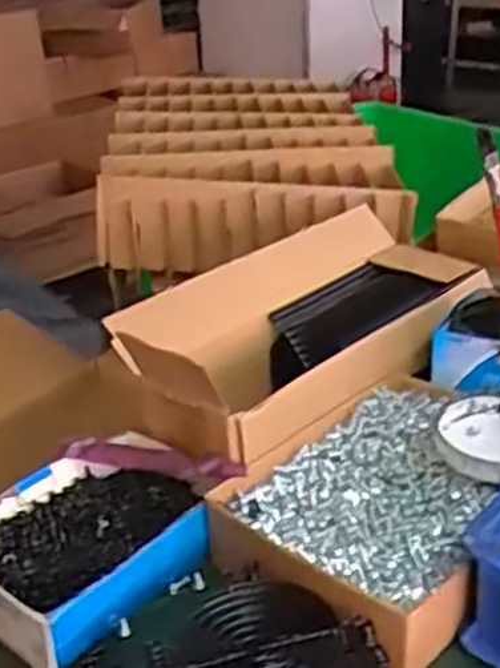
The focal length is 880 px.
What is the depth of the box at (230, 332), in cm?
71.6
